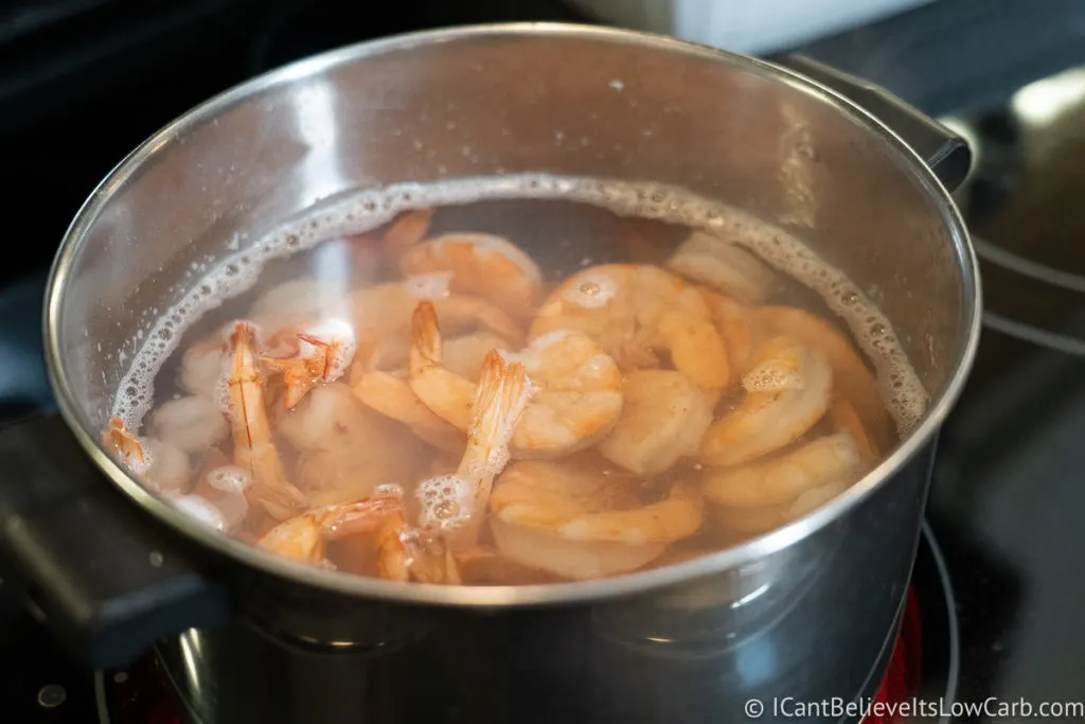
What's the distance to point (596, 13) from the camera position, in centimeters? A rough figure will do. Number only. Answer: 55
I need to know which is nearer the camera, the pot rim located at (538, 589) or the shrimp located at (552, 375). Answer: pot rim
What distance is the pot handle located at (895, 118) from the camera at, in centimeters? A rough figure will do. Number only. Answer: 47
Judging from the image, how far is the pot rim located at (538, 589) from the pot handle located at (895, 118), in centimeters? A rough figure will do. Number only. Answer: 20
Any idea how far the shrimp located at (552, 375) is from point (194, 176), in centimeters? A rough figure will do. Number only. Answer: 11
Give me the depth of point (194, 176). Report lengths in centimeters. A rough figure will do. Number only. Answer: 47
